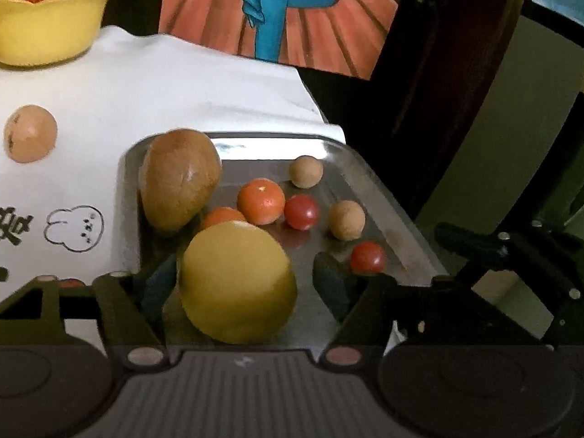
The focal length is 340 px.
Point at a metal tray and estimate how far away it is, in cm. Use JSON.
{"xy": [247, 155], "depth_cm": 28.9}
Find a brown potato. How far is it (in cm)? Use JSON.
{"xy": [179, 174], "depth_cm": 19.4}
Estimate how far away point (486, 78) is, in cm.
60.6
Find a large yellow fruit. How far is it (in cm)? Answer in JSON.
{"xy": [237, 287], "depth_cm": 12.1}
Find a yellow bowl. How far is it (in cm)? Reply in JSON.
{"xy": [53, 30], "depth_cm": 32.1}
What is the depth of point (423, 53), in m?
0.827
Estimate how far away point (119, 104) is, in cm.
33.0
